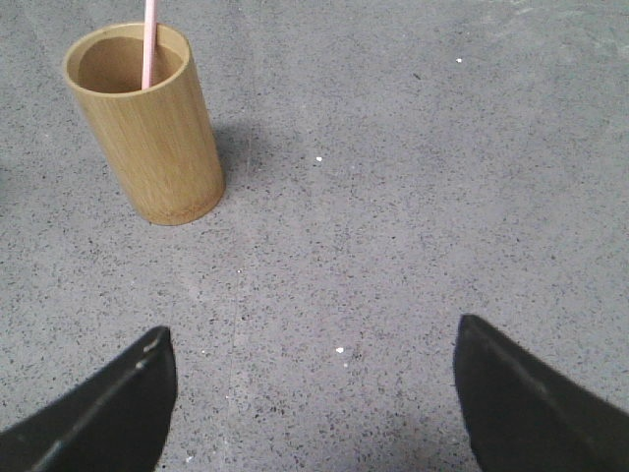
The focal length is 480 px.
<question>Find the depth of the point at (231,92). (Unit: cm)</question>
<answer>Approximately 49.1 centimeters</answer>
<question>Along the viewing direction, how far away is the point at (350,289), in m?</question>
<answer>Approximately 0.355 meters</answer>
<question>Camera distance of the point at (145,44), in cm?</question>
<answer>Approximately 32.9 centimeters</answer>
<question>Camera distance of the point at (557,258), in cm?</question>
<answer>Approximately 36.8 centimeters</answer>
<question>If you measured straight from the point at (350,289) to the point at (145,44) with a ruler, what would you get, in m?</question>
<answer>Approximately 0.221 meters</answer>
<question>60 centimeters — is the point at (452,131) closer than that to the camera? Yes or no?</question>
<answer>Yes</answer>
